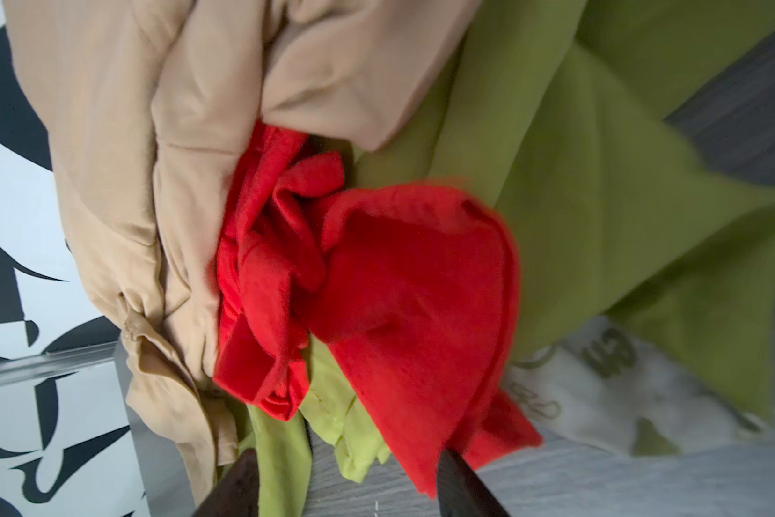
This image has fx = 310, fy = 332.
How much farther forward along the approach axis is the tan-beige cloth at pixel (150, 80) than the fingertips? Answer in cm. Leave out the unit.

5.9

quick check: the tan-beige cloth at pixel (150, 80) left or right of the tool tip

left

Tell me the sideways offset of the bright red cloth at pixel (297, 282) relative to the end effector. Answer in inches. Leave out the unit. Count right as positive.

-0.7

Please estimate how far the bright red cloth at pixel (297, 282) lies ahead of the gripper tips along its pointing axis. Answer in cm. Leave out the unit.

3.7

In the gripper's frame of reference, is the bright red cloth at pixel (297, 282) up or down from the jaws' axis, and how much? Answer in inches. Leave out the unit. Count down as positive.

-1.5

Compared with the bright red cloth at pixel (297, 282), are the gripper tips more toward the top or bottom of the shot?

bottom

